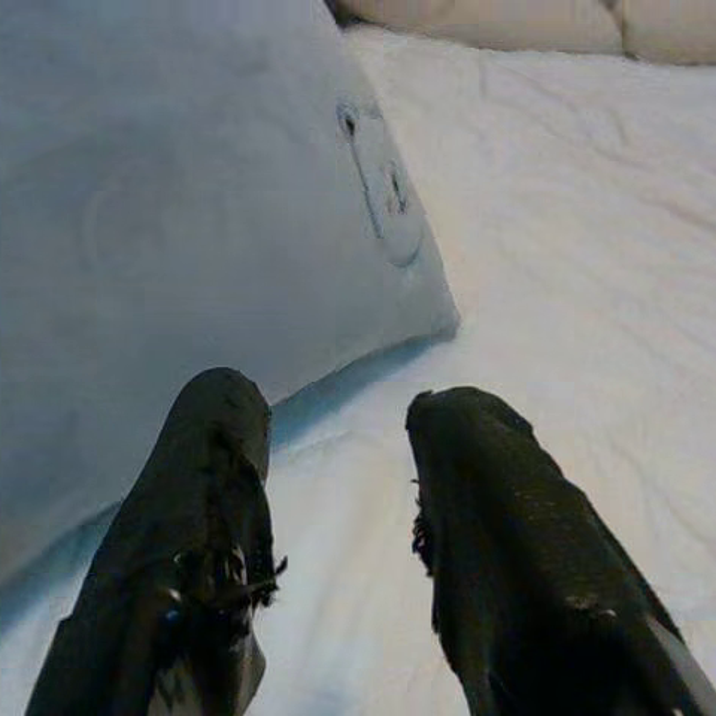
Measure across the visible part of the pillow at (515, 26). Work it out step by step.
Physical size ~ 34.1 cm
Endpoints: (393, 26), (618, 26)
Size in the image = 618 - 393 = 225 px
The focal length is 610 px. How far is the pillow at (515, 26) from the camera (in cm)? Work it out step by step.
Depth = focal length * physical size / size in the image = 610 * 34.1 / 225 = 92.4 cm
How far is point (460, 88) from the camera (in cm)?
74.8
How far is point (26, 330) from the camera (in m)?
0.19
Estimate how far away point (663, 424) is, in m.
0.32
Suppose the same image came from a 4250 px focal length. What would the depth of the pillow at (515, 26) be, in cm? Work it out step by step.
Depth = focal length * physical size / size in the image = 4250 * 34.1 / 225 = 644.1 cm
